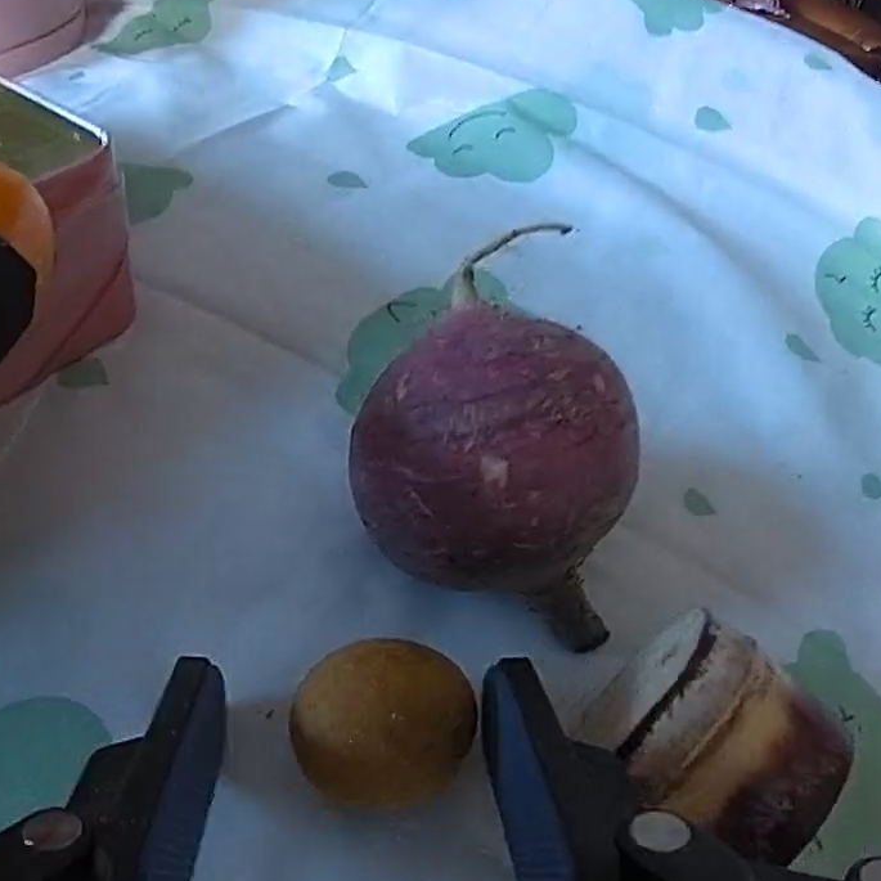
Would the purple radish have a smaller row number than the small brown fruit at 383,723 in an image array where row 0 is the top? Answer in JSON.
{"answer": "yes"}
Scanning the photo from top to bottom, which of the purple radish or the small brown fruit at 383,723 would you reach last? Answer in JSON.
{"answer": "the small brown fruit"}
